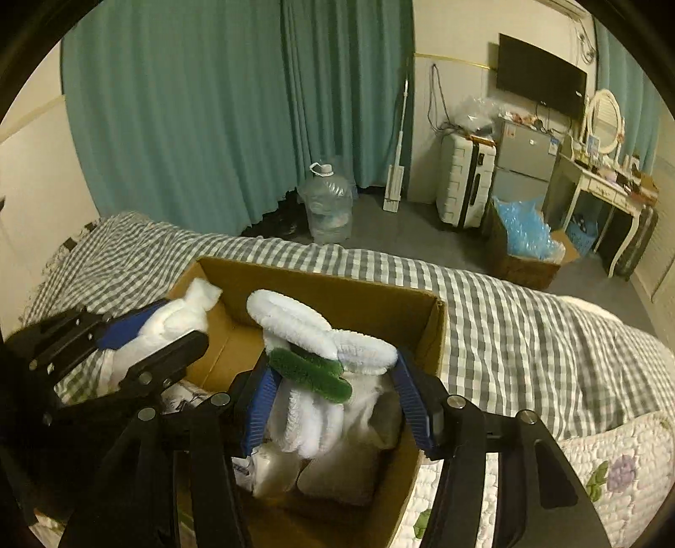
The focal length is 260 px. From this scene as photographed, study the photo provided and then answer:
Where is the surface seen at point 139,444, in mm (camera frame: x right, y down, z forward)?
(-57, 47, 48)

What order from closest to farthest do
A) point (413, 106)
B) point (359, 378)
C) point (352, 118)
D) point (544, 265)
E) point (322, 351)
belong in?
point (322, 351), point (359, 378), point (544, 265), point (413, 106), point (352, 118)

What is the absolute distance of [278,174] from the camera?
5.689 ft

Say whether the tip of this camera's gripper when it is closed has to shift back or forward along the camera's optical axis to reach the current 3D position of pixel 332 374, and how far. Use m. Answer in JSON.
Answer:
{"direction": "back", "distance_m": 0.027}

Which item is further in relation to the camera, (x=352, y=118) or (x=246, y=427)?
(x=352, y=118)

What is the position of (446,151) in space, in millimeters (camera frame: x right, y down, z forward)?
(684, -810, 1358)

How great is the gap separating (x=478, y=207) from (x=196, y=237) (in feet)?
5.009

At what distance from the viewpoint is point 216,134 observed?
1069 mm

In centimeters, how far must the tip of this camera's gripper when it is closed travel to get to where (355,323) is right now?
8.7

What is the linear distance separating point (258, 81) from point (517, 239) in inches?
67.81

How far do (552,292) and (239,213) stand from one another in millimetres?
1911

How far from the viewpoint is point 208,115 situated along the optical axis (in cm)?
97.1

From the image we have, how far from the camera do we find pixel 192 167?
0.998 metres

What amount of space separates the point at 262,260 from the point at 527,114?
193.6cm

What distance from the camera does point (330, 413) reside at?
111mm

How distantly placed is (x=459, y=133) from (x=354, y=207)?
36.73 inches

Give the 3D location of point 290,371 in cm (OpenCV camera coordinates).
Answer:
(-1.8, 3.5, 9.8)

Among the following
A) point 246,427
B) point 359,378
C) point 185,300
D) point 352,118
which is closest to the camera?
point 246,427

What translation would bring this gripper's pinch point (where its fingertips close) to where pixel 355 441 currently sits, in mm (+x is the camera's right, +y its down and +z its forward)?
(13, 77, 32)

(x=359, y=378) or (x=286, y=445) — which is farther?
(x=359, y=378)

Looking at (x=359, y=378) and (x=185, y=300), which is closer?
(x=185, y=300)

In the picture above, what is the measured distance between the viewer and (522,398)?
20.6 centimetres

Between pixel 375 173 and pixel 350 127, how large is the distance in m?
0.416

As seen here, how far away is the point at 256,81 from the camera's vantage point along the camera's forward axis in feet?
3.891

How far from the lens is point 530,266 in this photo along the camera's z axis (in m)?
1.071

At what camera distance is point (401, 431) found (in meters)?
0.157

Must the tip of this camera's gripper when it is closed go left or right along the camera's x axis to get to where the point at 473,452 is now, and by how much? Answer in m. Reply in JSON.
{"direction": "right", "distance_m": 0.035}
